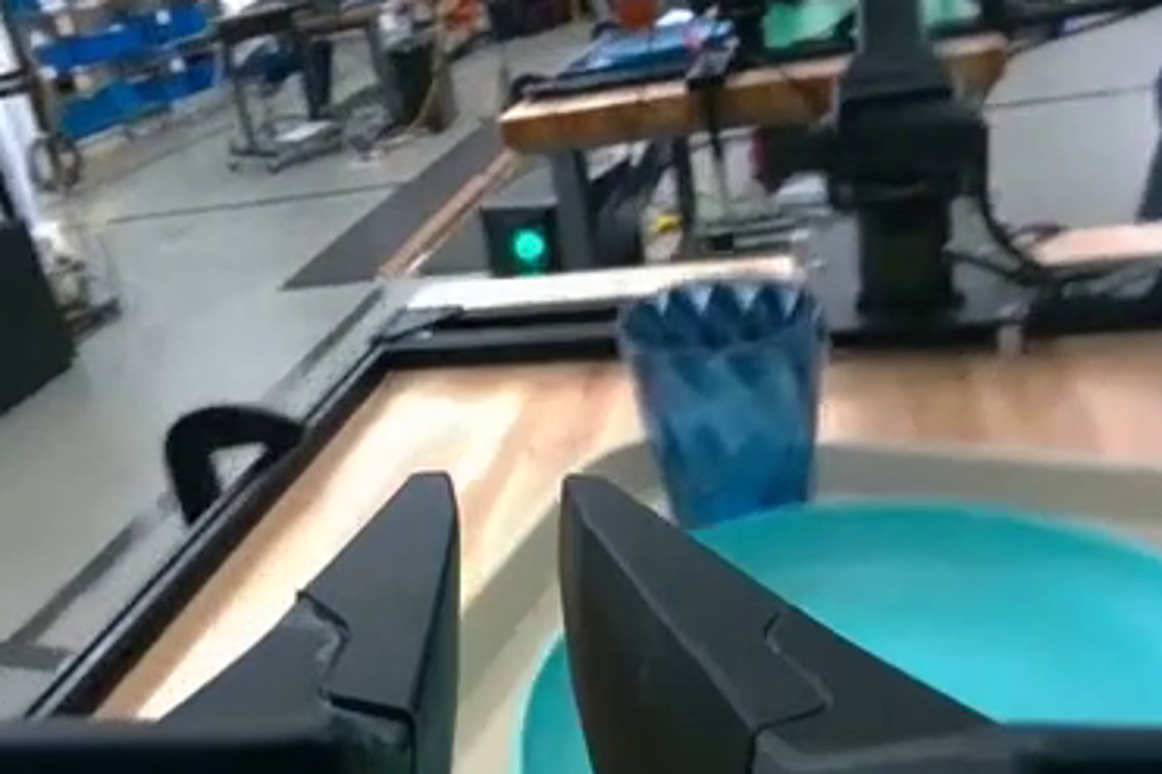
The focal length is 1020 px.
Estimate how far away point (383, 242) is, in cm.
377.1
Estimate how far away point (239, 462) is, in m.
0.643
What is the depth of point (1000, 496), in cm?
44.6
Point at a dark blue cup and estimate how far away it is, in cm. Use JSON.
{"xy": [740, 449], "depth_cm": 44.0}
